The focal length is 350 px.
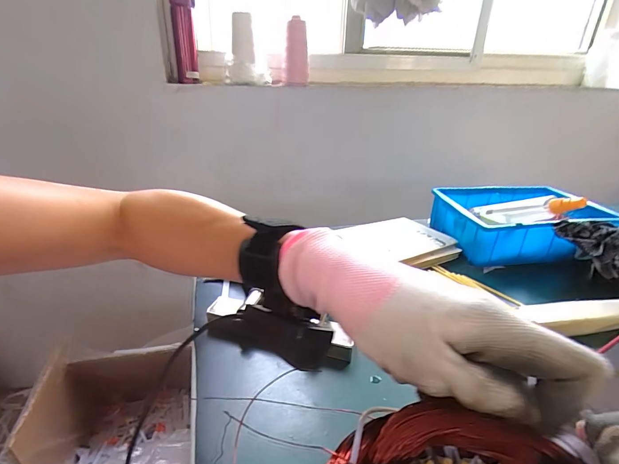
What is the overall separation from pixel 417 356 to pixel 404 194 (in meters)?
1.18

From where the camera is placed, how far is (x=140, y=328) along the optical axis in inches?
42.35

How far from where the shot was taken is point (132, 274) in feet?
3.37

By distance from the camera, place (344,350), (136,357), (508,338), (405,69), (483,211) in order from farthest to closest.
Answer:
(405,69) > (136,357) > (483,211) > (344,350) > (508,338)

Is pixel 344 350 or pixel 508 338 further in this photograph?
pixel 344 350

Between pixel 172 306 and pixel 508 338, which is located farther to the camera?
pixel 172 306

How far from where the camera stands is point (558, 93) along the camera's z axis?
50.69 inches

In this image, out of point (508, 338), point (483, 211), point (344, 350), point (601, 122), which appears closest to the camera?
point (508, 338)

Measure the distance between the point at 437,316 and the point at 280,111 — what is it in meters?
0.95

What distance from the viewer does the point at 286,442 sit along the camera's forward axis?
0.33 m

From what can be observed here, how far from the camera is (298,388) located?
384 millimetres

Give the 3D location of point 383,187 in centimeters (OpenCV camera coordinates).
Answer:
(25.9, -15.3, 126.5)

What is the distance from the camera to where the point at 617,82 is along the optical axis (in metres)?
1.27

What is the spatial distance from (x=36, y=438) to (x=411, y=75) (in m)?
1.36

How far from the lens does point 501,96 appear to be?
1.24 m

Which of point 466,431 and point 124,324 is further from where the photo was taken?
point 124,324

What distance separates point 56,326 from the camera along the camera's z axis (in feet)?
3.38

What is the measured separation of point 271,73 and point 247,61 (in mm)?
130

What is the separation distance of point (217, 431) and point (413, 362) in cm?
25.9

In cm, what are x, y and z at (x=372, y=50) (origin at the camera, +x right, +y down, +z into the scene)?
(18.7, -54.4, 108.6)

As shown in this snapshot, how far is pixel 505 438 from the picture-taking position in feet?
0.53

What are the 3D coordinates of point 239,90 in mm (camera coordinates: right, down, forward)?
(-187, -373, 938)

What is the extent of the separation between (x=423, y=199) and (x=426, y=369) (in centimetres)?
120.1
